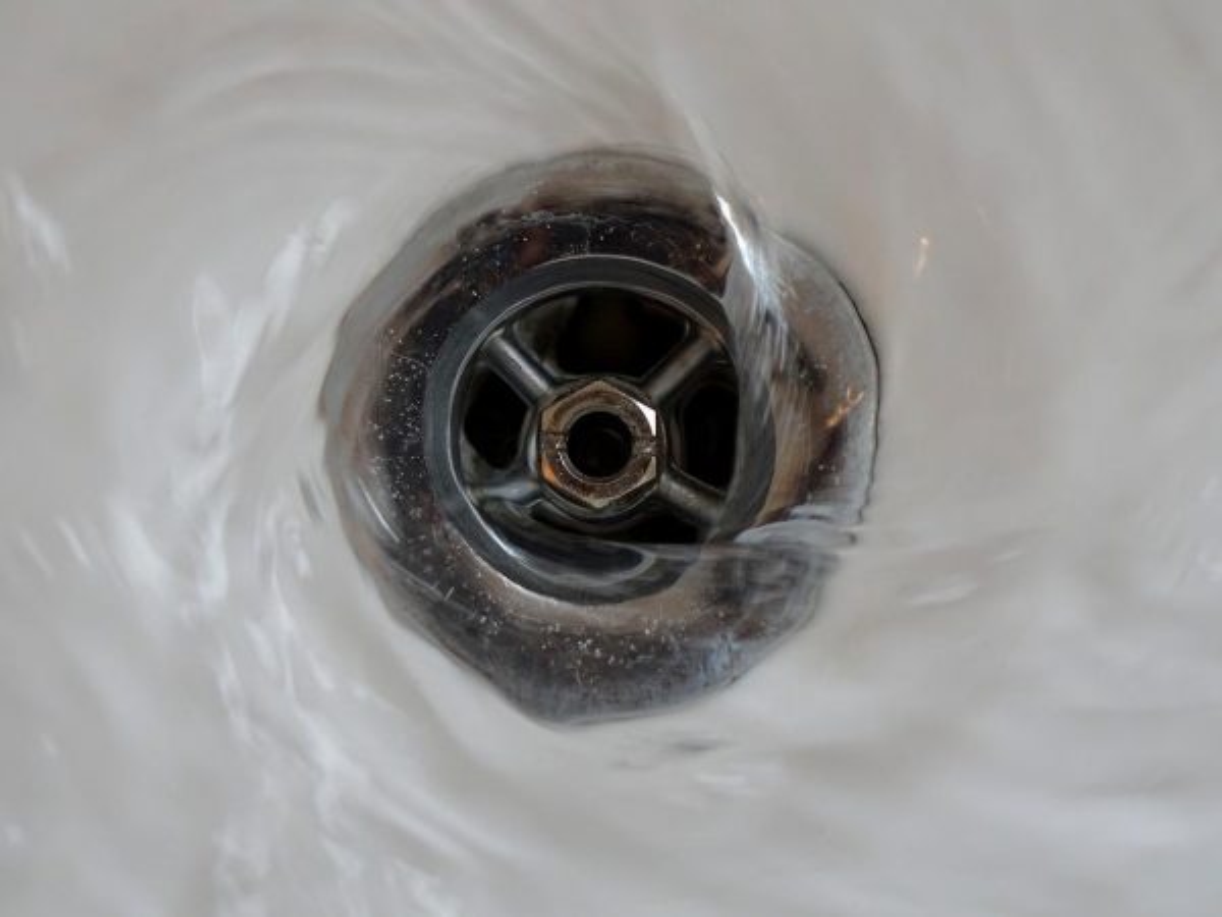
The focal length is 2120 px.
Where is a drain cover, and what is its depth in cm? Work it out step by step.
Pixel: (601, 433)
Endpoints: (544, 164), (654, 706)
Span in pixels = √((654 − 544)² + (706 − 164)²) = 553 px
Physical span ≈ 6.6 cm
Distance = focal length × physical span / span in pixels = 2120 × 6.6 / 553 = 25.3 cm
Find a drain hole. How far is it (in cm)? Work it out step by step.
Pixel: (614, 333)
Endpoints: (542, 335), (683, 331)
Span in pixels = √((683 − 542)² + (335 − 331)²) = 141 px
Physical span ≈ 1.8 cm
Distance = focal length × physical span / span in pixels = 2120 × 1.8 / 141 = 27.1 cm
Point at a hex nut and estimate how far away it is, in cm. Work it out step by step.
Pixel: (620, 479)
Endpoints: (599, 516), (601, 380)
Span in pixels = √((601 − 599)² + (516 − 380)²) = 136 px
Physical span ≈ 1.7 cm
Distance = focal length × physical span / span in pixels = 2120 × 1.7 / 136 = 26.5 cm
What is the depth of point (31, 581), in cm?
24.0
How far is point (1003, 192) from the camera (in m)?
0.23
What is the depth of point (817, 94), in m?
0.23
